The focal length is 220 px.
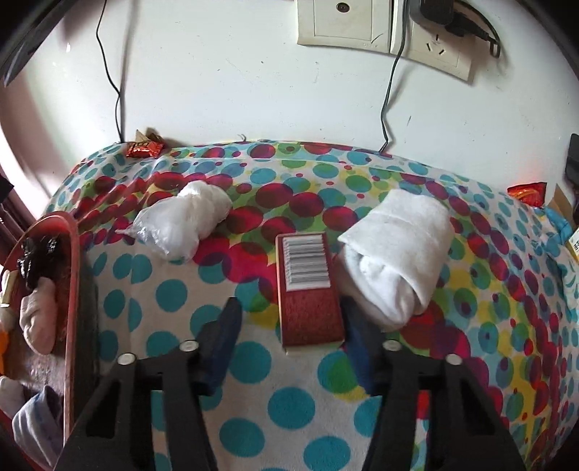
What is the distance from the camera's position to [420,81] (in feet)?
0.468

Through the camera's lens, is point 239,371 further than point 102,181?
No

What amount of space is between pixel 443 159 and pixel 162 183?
0.316 metres

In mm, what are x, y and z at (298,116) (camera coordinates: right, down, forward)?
(11, -140, 212)

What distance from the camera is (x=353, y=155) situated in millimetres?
215

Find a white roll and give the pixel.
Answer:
(394,254)

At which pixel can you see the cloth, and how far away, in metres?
(174,294), 0.135 metres

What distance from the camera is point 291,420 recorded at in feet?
0.297

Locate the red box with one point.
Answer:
(308, 290)

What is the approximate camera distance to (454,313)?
4.58 inches

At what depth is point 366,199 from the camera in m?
0.179

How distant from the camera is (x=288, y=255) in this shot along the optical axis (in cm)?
11.6

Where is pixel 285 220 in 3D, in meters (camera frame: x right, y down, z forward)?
(-0.002, -0.020, 0.169)

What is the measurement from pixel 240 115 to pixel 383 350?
10.16 inches

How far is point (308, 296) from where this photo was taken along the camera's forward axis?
0.336ft

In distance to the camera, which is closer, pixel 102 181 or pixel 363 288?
pixel 363 288

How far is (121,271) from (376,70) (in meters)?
0.288

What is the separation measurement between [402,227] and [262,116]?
0.654 feet

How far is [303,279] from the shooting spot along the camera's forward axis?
0.108 meters

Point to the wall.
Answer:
(235, 87)

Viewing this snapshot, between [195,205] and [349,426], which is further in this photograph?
[195,205]
